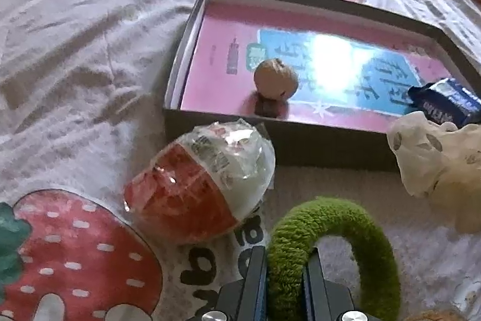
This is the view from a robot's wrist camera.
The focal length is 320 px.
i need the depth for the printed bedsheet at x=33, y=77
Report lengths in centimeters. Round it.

19 centimeters

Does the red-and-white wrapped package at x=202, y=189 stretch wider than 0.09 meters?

No

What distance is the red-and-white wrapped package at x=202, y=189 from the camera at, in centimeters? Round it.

13 centimeters

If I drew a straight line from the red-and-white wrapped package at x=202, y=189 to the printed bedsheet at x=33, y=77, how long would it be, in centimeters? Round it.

20 centimeters

